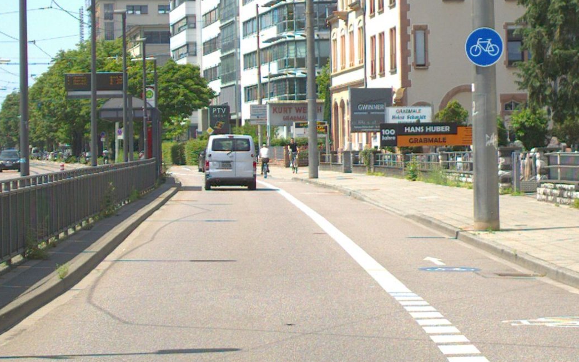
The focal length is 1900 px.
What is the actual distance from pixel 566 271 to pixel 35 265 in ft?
19.5

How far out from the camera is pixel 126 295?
721 inches

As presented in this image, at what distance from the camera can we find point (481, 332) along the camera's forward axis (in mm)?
14265

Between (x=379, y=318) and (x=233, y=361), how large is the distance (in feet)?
10.7

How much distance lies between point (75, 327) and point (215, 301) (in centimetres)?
267

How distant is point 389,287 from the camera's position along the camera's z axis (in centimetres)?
1992

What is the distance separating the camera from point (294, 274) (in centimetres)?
2197

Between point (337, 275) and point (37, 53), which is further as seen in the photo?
point (37, 53)

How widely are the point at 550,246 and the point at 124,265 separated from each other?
598 cm

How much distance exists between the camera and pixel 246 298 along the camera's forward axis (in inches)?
716

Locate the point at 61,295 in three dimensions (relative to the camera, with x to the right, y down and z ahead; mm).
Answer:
(-2102, 1051, 17576)

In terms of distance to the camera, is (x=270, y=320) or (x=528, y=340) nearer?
(x=528, y=340)

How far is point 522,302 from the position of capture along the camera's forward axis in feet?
57.3

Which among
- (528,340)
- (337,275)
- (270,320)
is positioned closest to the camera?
(528,340)

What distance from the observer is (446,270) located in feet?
74.7

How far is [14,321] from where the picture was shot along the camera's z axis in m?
14.9

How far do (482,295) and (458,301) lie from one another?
1120 millimetres

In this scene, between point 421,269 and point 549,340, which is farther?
point 421,269

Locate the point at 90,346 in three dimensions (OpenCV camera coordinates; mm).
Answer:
(-1435, 1190, 13737)

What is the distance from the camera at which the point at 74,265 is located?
69.7 ft

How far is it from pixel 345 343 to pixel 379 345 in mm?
354

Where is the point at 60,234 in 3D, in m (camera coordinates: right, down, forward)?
(-2.94, 0.68, 24.40)

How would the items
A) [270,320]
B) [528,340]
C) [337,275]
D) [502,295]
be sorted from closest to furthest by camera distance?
[528,340]
[270,320]
[502,295]
[337,275]
